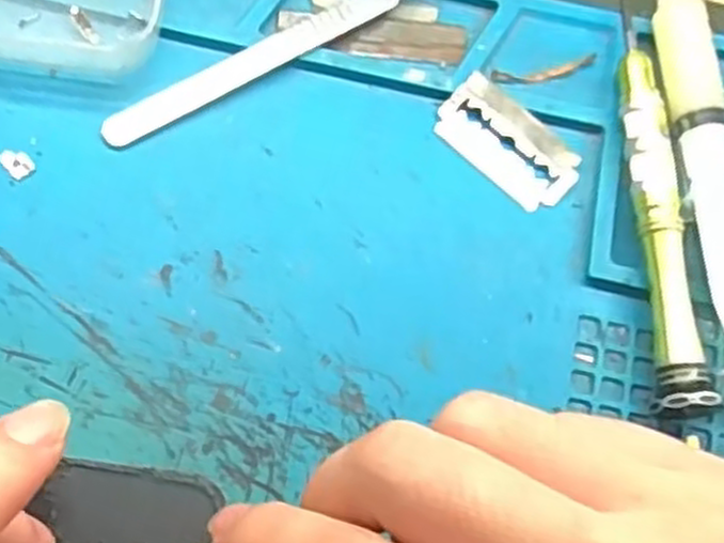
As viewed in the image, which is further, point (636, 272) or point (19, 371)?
point (636, 272)

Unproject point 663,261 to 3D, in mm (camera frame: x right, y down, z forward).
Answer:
(77, -2, 238)

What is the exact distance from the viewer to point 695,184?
24.8 centimetres

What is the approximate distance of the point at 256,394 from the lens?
215 millimetres

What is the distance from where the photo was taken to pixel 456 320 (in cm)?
23.5

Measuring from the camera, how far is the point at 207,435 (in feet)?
0.684

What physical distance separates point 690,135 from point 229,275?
0.440 ft

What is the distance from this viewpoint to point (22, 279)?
213 millimetres

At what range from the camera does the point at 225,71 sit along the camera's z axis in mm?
244

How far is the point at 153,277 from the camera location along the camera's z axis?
0.221m

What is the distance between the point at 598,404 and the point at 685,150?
7.5cm

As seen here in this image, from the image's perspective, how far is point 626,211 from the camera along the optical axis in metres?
0.250

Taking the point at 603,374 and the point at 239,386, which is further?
the point at 603,374

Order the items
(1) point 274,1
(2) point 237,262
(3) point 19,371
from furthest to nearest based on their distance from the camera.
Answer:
(1) point 274,1
(2) point 237,262
(3) point 19,371

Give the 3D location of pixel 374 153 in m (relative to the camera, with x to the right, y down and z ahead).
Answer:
(0.001, -0.034, 0.247)

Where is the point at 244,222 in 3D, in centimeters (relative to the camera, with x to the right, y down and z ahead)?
(-3.5, -1.4, 23.1)

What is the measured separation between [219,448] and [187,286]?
4.6 centimetres

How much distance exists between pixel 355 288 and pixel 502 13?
0.329ft

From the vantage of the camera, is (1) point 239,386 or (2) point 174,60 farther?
(2) point 174,60

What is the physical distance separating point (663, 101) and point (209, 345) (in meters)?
0.147

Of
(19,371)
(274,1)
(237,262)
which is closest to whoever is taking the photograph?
(19,371)

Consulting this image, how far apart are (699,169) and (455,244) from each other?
68 mm

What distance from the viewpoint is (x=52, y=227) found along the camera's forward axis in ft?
0.720
